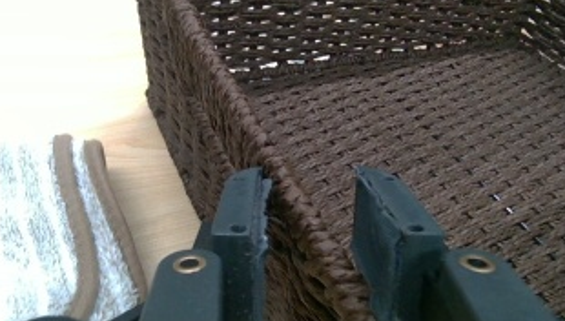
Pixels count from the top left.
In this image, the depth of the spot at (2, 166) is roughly 230 mm.
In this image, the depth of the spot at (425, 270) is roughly 76 mm.
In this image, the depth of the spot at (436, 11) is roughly 333 mm.
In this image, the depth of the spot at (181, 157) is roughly 228 mm.
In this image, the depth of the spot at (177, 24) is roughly 170 mm.
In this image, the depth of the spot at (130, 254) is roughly 191 mm.
